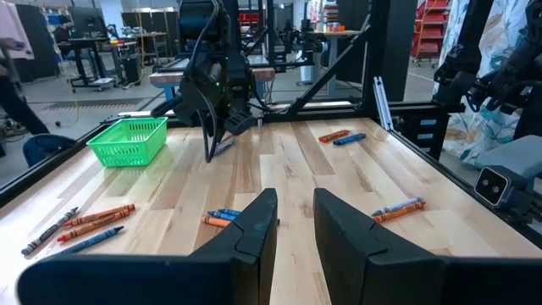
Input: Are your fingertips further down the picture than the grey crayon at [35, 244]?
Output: no
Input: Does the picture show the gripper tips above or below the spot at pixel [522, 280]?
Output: above
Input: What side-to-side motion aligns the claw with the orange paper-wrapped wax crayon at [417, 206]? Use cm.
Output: right by 19.5 cm
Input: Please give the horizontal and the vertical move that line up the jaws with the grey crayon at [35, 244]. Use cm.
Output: left by 31.0 cm / down by 16.7 cm
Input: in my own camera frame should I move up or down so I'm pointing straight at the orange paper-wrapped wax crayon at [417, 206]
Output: down
